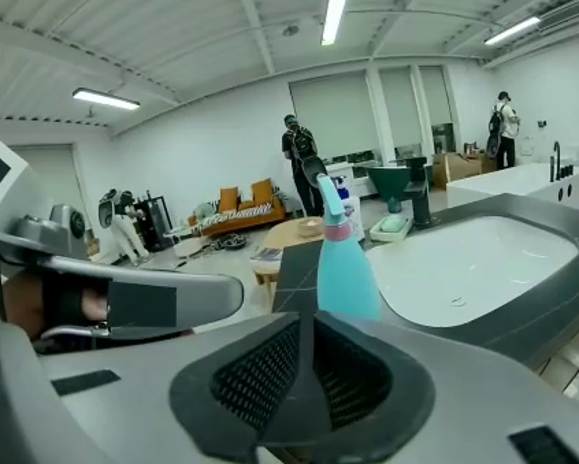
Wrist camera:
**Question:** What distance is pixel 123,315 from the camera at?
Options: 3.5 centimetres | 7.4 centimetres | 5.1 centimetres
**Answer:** 7.4 centimetres

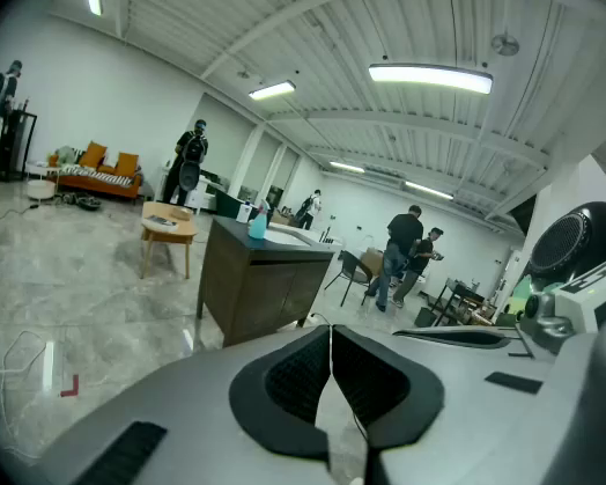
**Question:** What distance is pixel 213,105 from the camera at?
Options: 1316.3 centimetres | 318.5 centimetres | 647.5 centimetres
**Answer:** 318.5 centimetres

